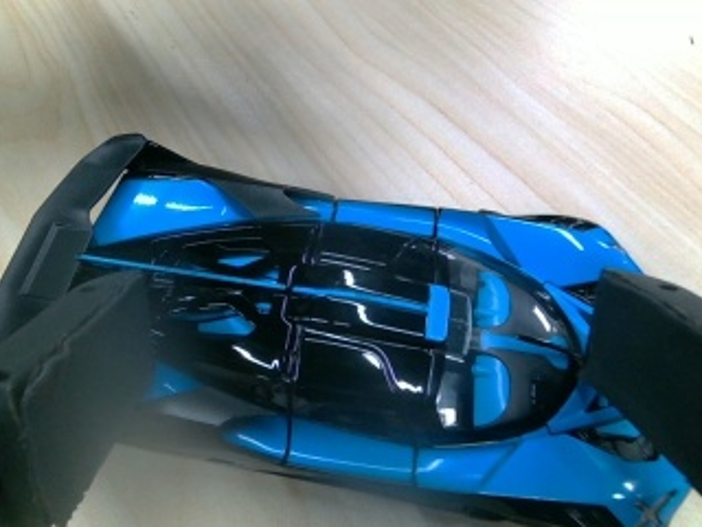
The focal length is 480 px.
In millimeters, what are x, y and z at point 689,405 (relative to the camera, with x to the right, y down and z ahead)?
(47, 20, 69)

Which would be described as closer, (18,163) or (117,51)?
(18,163)

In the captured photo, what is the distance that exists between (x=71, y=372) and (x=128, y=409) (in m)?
0.019

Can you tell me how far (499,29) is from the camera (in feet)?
0.602

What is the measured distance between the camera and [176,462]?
11.1cm

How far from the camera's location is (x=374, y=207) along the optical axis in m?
0.116

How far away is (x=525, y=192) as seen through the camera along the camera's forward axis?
14.9 centimetres

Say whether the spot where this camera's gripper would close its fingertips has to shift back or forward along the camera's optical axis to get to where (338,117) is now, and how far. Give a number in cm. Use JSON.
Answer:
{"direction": "forward", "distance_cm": 4.9}

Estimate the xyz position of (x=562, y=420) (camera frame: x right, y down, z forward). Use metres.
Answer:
(0.041, 0.031, 0.096)

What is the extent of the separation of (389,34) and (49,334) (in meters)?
0.164

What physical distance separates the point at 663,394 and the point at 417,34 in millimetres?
153

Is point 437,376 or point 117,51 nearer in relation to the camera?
point 437,376

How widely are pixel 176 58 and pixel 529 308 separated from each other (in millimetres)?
152

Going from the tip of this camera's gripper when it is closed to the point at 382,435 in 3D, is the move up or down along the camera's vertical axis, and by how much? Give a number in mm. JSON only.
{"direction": "down", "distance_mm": 26}

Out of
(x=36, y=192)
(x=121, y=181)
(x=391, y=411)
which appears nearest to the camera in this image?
(x=391, y=411)

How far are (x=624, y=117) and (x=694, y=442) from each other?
0.420ft

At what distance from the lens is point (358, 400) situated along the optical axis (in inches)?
3.52

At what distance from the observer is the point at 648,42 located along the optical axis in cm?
18.1

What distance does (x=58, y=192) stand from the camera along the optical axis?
4.18 inches

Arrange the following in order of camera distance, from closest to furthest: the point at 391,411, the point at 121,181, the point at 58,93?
the point at 391,411 → the point at 121,181 → the point at 58,93

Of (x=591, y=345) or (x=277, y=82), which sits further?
(x=277, y=82)

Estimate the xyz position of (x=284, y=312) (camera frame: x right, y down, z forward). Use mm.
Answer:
(-13, 10, 93)

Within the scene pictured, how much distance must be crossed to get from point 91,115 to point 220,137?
4.8 cm

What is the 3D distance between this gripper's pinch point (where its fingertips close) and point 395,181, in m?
0.050

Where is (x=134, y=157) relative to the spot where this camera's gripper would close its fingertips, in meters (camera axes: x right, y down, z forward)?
(-0.055, -0.032, 0.000)

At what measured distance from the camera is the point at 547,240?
11.1cm

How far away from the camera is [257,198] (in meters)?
0.112
